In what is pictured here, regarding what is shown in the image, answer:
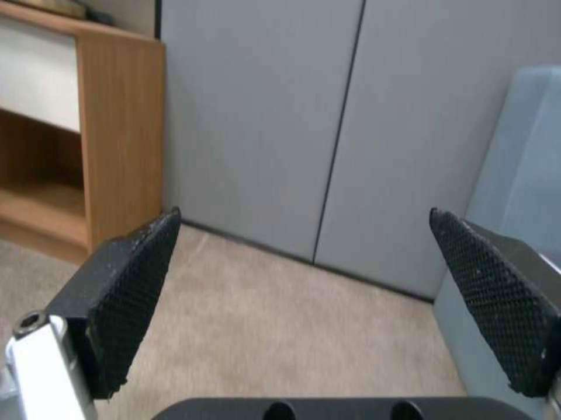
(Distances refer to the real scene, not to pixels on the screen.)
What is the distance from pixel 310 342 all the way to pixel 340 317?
0.411ft

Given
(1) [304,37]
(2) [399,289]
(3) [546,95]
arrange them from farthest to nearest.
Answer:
1. (2) [399,289]
2. (1) [304,37]
3. (3) [546,95]

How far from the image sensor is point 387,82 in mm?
696

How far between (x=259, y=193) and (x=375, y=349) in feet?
1.510

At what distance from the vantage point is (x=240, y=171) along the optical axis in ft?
2.894

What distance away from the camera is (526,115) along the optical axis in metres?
0.596

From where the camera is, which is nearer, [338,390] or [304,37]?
[338,390]

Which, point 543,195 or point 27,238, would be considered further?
point 27,238

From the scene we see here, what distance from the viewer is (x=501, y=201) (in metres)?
0.627

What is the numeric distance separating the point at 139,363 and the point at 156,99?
1.829 feet

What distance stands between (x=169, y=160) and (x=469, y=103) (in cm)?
85.5

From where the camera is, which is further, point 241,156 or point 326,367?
point 241,156

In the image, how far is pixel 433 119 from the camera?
2.308ft

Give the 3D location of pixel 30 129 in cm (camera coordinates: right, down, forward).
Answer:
(-75.2, -18.6, 85.7)

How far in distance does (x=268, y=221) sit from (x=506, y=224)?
23.85 inches

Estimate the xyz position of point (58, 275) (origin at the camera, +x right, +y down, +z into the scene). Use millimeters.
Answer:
(-545, 120, 699)

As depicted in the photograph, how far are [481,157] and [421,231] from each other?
200 mm

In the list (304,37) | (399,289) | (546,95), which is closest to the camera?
(546,95)

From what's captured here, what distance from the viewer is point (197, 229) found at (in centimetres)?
95.8

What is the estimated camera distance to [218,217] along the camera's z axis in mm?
947

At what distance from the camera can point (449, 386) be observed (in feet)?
2.143

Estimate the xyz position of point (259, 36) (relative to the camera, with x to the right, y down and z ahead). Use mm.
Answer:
(-53, -345, 746)

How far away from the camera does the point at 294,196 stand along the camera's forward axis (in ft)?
2.823
